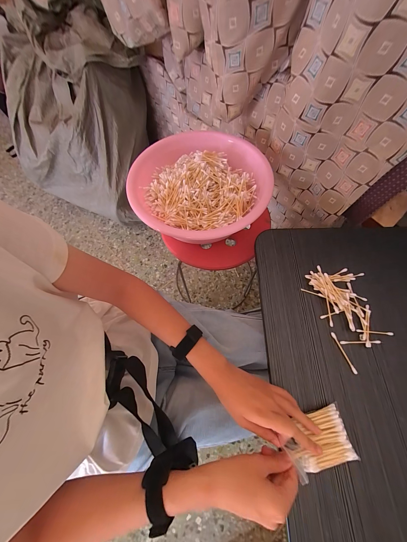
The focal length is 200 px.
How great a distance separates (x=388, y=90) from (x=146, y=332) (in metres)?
0.64

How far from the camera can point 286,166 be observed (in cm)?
56.6

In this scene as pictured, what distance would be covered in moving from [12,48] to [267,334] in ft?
4.10

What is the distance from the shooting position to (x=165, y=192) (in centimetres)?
47.7

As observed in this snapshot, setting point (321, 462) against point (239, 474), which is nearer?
point (239, 474)

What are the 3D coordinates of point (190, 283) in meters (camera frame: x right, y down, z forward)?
(-0.062, 0.062, 0.952)

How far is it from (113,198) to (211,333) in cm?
76.6

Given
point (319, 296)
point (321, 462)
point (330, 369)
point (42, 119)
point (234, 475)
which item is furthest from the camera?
point (42, 119)

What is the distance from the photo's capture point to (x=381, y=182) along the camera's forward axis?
45.3 centimetres

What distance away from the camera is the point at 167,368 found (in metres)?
0.45

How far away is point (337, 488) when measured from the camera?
285 millimetres

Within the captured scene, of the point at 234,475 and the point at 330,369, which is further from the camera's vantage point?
the point at 330,369

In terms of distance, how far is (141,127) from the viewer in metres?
0.83

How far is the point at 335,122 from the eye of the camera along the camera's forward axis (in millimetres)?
420

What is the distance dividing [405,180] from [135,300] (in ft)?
1.97

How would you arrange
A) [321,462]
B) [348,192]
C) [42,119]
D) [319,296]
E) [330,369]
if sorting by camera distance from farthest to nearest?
[42,119]
[348,192]
[319,296]
[330,369]
[321,462]

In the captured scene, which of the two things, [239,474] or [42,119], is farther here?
[42,119]

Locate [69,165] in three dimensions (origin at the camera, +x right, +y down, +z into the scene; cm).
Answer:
(-56.9, -45.0, 84.3)

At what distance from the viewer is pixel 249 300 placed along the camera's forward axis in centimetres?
90.4

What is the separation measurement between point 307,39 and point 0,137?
6.344 feet

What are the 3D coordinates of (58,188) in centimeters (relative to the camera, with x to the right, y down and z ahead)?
(-71.4, -40.6, 97.6)

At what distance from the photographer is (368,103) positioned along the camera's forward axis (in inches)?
14.92

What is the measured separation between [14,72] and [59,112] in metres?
0.17
